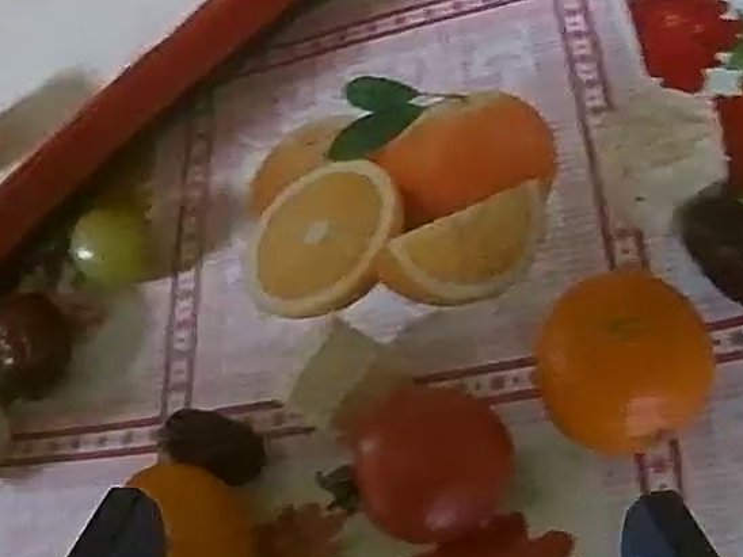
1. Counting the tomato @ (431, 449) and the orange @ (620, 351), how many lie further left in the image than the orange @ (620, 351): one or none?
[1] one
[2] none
[1]
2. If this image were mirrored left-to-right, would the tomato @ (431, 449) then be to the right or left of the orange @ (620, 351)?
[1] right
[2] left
[1]
